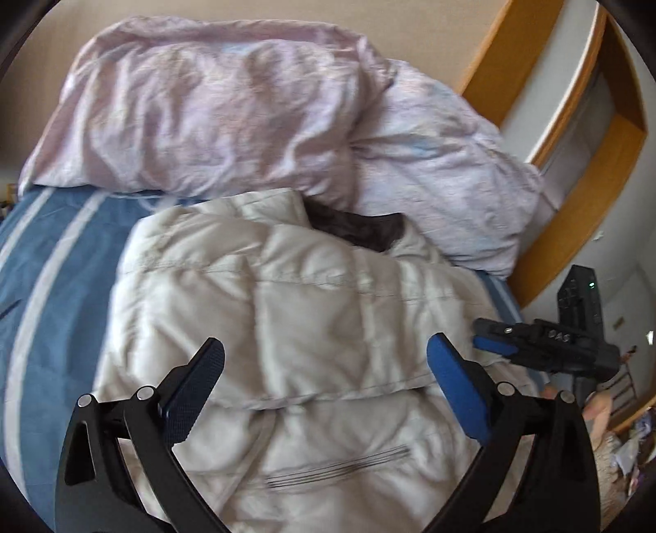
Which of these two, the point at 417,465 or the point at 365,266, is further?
the point at 365,266

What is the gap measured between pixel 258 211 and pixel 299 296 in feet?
0.51

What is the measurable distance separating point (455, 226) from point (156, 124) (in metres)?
0.54

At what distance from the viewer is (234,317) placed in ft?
0.56

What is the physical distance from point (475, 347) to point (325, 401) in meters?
0.20

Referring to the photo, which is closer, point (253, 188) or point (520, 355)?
point (520, 355)

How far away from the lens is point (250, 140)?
29.0 cm

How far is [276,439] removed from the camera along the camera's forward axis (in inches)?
5.59

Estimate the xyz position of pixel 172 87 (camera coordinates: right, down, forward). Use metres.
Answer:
(-0.211, -0.244, 0.231)

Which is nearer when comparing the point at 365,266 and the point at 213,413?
the point at 213,413

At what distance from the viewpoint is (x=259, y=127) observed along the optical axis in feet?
0.95

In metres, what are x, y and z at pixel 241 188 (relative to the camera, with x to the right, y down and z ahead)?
(-0.118, -0.107, 0.322)

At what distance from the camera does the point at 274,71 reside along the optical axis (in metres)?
0.28

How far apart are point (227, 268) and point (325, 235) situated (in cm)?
10.3

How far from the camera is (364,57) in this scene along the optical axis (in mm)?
309

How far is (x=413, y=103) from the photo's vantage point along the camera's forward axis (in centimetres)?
34.4

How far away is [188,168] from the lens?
287mm

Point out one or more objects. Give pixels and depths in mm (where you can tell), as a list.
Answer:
- crumpled pink duvet (213, 111): 261 mm
- blue striped bedsheet (53, 254)
- cream puffer jacket (311, 328): 187 mm
